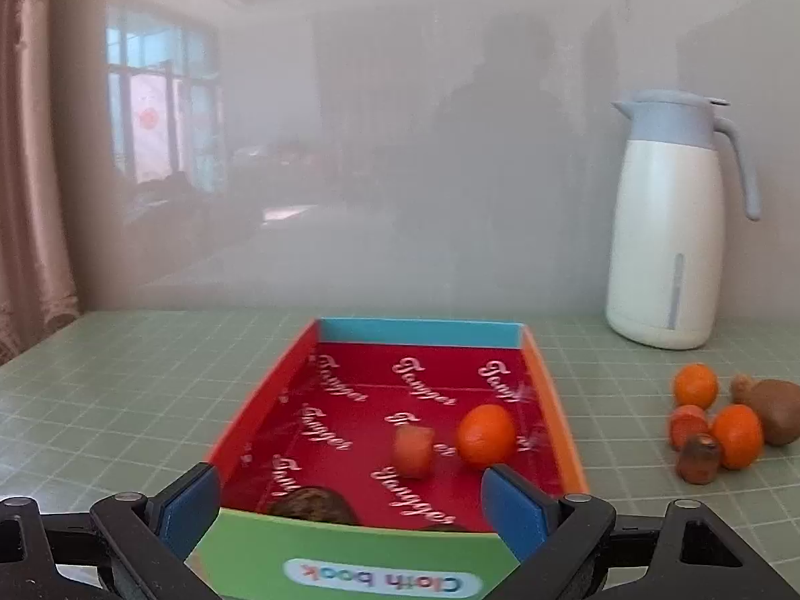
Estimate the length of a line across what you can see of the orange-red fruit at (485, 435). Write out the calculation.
Actual size ≈ 3.5 cm
Edge pixels: (455, 446), (514, 425)
Size in pixels = √((514 - 455)² + (446 - 425)²) = 63 px
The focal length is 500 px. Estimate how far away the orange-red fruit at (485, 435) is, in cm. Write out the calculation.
Depth = focal length · actual size / size in pixels = 500 · 3.5 / 63 = 27.8 cm
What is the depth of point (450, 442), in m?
0.318
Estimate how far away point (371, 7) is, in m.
0.486
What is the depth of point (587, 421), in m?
0.333
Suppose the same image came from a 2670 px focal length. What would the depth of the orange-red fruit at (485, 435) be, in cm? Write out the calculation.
Depth = focal length · actual size / size in pixels = 2670 · 3.5 / 63 = 148.3 cm
